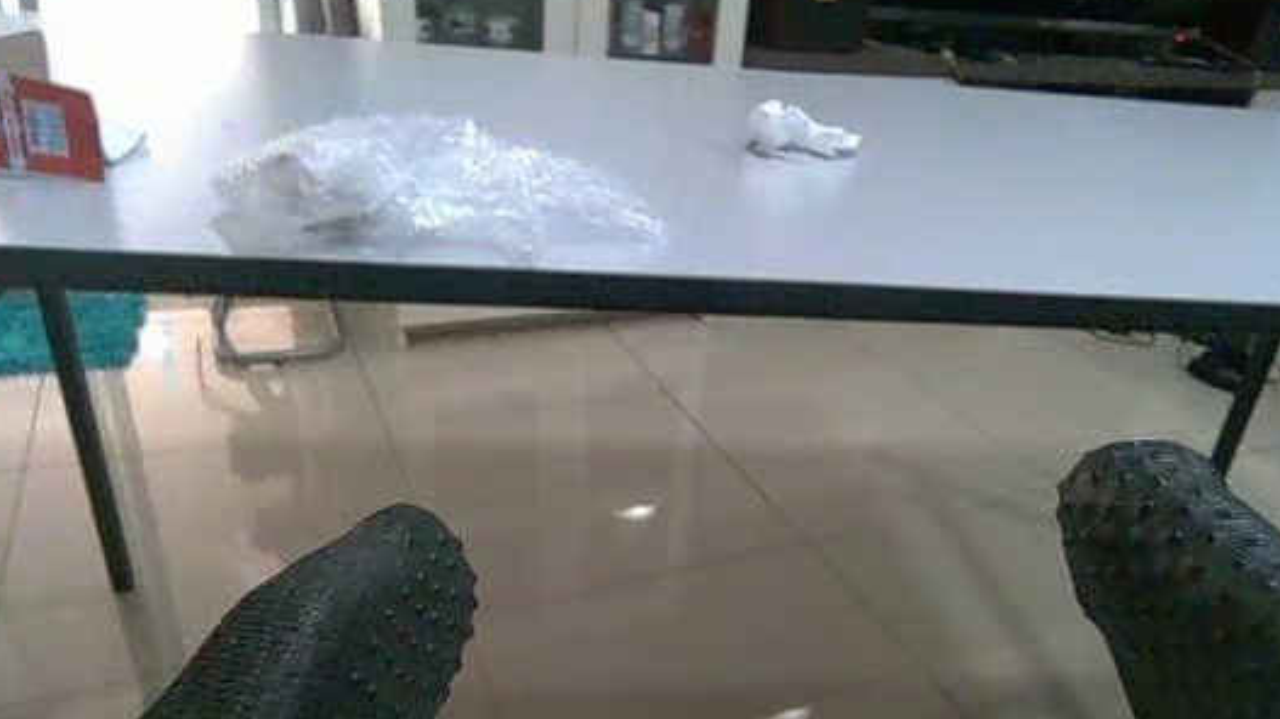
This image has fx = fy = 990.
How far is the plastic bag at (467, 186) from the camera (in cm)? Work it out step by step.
Physical size ≈ 20.5 cm
Edge pixels: (225, 174), (637, 196)
Size in pixels = √((637 - 225)² + (196 - 174)²) = 413 px
Depth = focal length · physical size / size in pixels = 990 · 20.5 / 413 = 49.1 cm
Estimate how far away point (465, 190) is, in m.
0.491
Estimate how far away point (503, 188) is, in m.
0.502
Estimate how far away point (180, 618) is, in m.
1.155
